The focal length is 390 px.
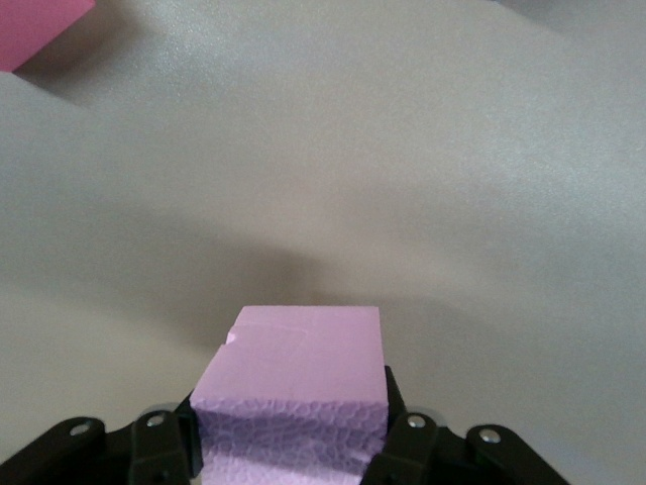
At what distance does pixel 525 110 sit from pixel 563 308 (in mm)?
112

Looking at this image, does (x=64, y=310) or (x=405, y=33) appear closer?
(x=405, y=33)

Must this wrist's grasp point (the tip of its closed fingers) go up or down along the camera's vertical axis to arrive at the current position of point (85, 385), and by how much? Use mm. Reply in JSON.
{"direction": "down", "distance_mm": 28}

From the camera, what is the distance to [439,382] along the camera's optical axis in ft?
0.782

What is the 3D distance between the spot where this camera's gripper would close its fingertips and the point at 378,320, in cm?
4.6

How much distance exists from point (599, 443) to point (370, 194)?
0.709ft

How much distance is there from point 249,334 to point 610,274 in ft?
0.648

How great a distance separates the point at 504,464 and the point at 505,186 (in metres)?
0.146

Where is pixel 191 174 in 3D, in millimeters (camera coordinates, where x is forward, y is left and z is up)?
(209, 72, 39)

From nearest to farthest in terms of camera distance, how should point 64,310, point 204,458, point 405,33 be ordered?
1. point 204,458
2. point 405,33
3. point 64,310

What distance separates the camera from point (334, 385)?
11.6 centimetres

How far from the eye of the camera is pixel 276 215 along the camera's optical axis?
0.213 metres

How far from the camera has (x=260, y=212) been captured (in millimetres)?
213

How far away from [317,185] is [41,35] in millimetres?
144

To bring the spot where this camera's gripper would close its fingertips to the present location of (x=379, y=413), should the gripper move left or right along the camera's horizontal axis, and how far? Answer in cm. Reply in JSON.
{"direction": "right", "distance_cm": 2.5}

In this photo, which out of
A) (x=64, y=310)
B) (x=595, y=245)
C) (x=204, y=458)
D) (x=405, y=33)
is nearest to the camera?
(x=204, y=458)

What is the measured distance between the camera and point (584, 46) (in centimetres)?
18.2

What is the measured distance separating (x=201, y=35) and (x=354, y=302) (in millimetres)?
159

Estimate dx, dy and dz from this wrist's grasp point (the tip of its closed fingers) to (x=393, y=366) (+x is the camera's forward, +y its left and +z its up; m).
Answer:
(0.073, -0.051, -0.010)

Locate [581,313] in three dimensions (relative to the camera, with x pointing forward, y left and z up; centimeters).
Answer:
(22.1, -14.6, -3.8)

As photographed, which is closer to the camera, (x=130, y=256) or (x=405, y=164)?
(x=405, y=164)

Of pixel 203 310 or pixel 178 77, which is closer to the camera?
pixel 178 77

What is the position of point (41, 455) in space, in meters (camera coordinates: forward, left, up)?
(0.095, 0.070, -0.051)

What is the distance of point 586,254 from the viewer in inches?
8.29

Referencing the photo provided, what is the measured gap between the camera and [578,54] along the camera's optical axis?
0.183 metres

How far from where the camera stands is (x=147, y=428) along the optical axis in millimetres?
108

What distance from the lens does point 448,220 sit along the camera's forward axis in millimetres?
209
